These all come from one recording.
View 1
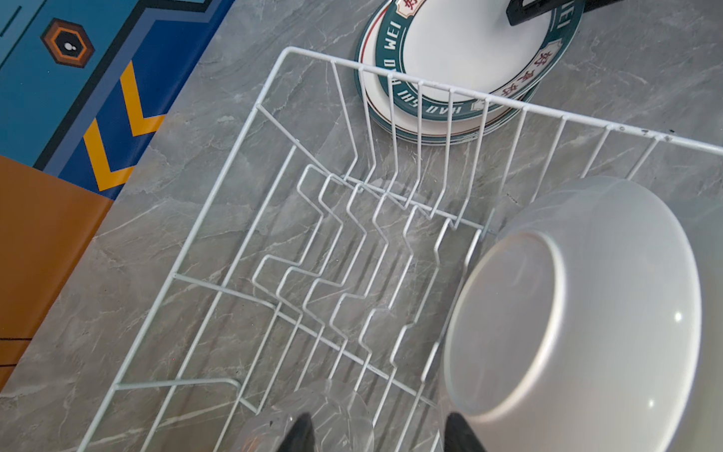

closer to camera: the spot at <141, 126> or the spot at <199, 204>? The spot at <199, 204>
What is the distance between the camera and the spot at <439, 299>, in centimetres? 31.2 cm
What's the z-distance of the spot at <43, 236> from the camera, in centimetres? 44.7 cm
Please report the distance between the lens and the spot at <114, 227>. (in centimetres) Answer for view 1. 46.0 cm
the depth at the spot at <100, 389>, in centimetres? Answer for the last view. 39.4 cm
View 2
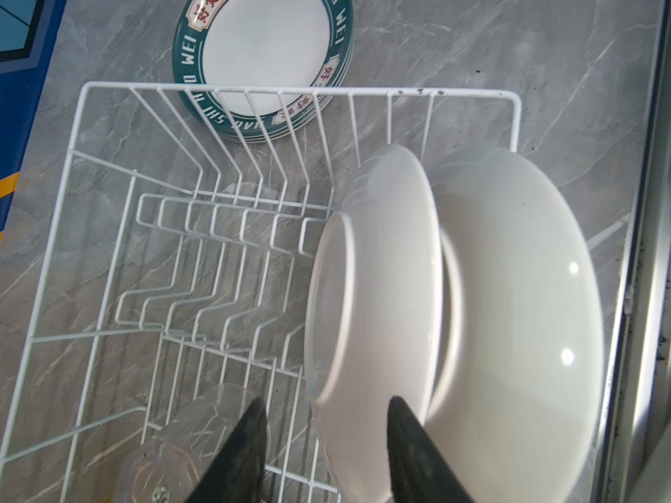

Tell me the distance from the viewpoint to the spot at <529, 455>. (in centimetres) 11.3 cm
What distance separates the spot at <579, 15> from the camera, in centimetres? 27.9 cm
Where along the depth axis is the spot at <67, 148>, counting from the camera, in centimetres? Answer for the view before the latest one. 43.6 cm
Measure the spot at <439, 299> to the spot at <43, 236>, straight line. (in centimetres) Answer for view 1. 49.5 cm
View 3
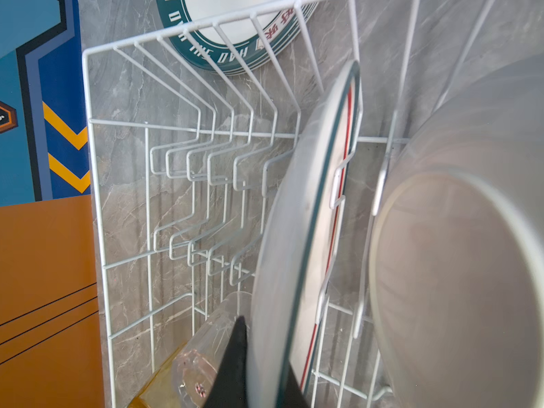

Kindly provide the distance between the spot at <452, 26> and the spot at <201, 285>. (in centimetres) 37.2 cm
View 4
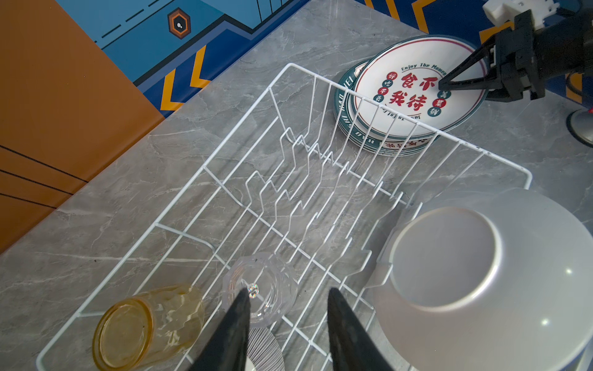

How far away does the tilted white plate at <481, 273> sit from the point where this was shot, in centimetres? 16.2 cm
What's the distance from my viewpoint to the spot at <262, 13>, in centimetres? 50.9 cm
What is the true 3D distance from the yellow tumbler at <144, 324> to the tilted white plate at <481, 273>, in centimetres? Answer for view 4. 31.2 cm
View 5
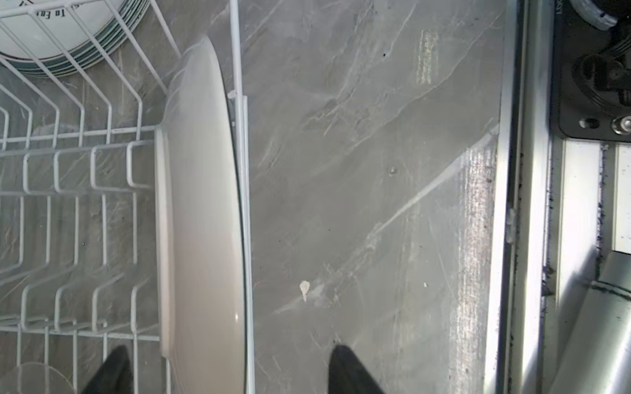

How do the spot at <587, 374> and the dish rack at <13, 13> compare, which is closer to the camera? The dish rack at <13, 13>
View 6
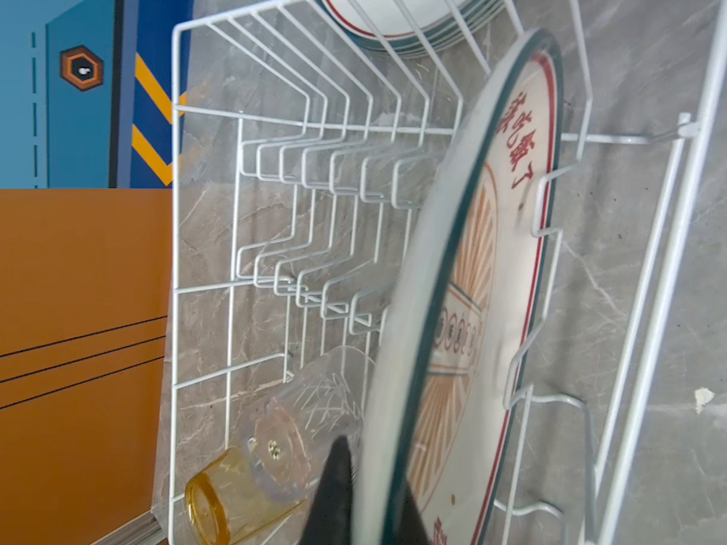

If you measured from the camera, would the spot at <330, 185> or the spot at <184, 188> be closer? The spot at <330, 185>
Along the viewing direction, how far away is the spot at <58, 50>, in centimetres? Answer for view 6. 42.1 cm
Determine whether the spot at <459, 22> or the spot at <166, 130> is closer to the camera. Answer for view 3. The spot at <459, 22>
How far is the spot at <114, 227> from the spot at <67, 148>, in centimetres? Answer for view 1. 10.0 cm
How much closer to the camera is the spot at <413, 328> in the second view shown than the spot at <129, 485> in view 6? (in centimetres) 61.5 cm
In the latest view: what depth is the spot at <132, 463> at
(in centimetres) 72.1 cm
